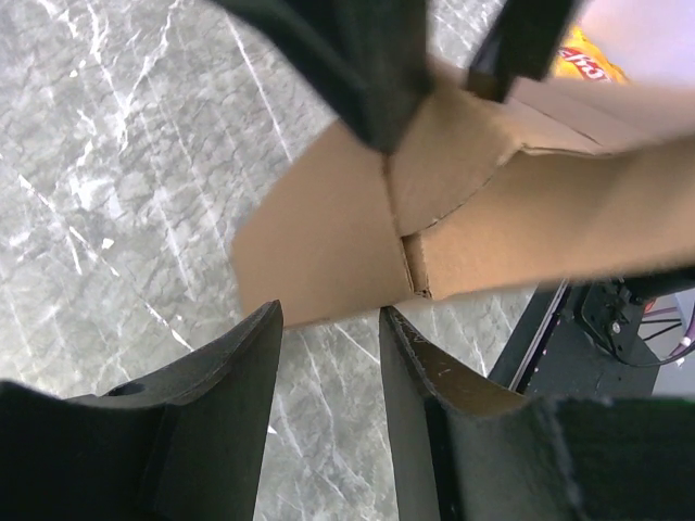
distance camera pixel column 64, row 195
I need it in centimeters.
25.1 cm.
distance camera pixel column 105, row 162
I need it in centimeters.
26.7 cm.
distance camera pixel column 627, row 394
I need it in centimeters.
39.2 cm.
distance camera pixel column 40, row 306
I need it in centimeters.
22.7 cm.
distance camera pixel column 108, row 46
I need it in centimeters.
29.5 cm.
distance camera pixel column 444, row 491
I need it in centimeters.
6.1 cm.
